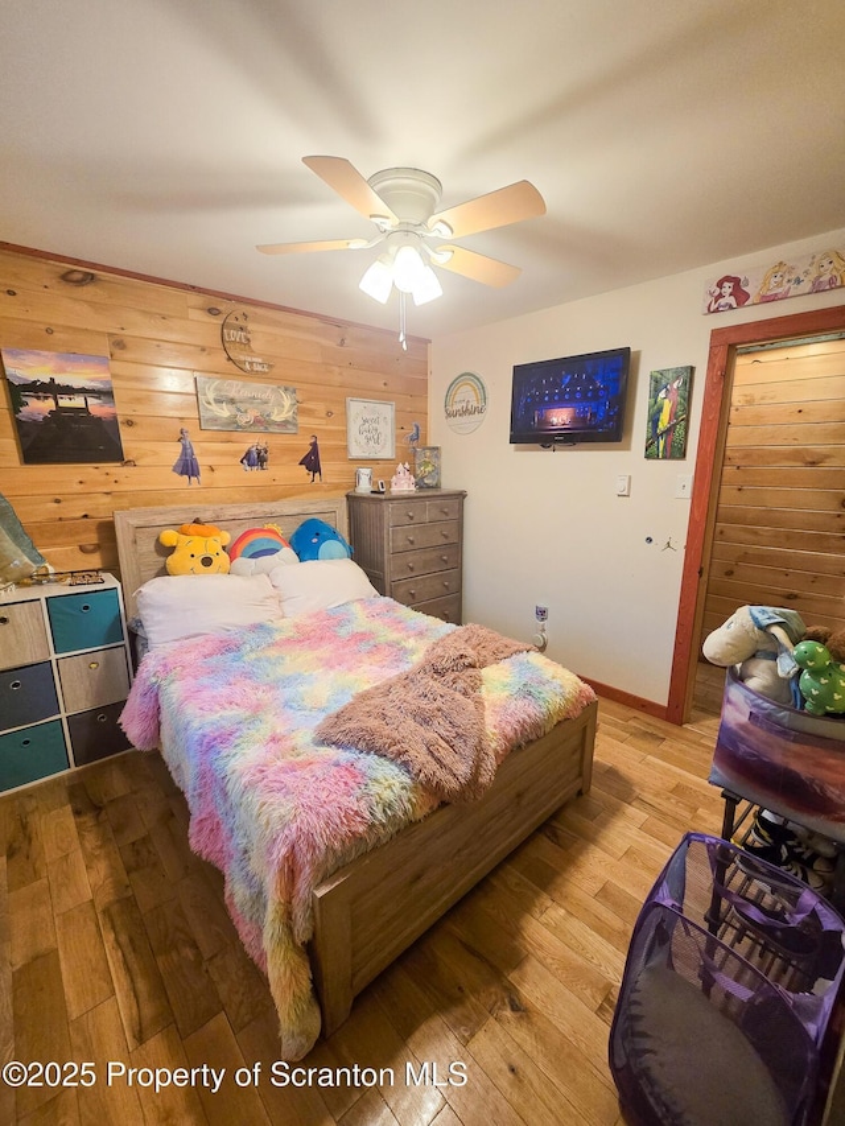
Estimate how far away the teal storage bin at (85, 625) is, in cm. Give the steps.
Opposite edges: (49, 626), (121, 615)
True size ≈ 32.7 cm
Size in pixels = √((121 − 49)² + (626 − 615)²) = 73 px
Focal length ≈ 460 px
Distance = focal length × true size ÷ size in pixels = 460 × 32.7 ÷ 73 = 206.1 cm
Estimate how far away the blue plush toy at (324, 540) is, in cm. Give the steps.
Opposite edges: (290, 546), (350, 547)
True size ≈ 37.7 cm
Size in pixels = √((350 − 290)² + (547 − 546)²) = 60 px
Distance = focal length × true size ÷ size in pixels = 460 × 37.7 ÷ 60 = 289.0 cm
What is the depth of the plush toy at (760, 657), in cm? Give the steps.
Opposite edges: (705, 638), (803, 638)
True size ≈ 26.4 cm
Size in pixels = 803 − 705 = 98 px
Distance = focal length × true size ÷ size in pixels = 460 × 26.4 ÷ 98 = 123.9 cm
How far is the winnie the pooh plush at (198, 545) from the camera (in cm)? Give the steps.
Opposite edges: (158, 540), (229, 540)
True size ≈ 37.9 cm
Size in pixels = 229 − 158 = 71 px
Distance = focal length × true size ÷ size in pixels = 460 × 37.9 ÷ 71 = 245.5 cm
